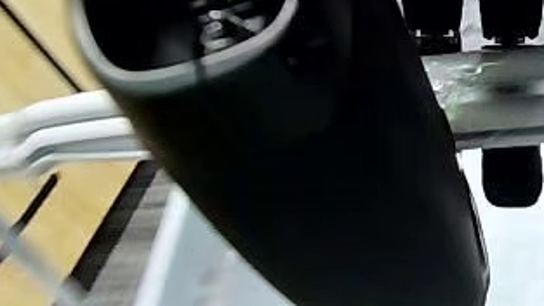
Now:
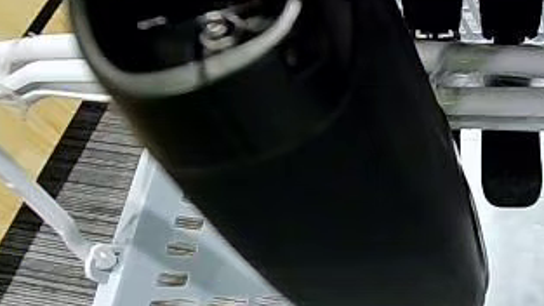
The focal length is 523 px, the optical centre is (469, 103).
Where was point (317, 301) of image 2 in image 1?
on the gripper
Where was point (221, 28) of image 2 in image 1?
on the gripper
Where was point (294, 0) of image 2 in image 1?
on the gripper
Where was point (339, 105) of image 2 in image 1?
on the gripper
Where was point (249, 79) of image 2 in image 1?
on the gripper
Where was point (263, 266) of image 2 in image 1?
on the gripper
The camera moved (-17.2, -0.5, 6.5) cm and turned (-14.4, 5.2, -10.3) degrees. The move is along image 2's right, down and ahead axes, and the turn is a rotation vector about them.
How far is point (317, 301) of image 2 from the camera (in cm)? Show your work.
Match in image 1: it moves with the camera, so can't triangulate
Depth ≈ 8.2 cm
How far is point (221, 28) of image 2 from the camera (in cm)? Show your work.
Match in image 1: it moves with the camera, so can't triangulate
Depth ≈ 5.4 cm
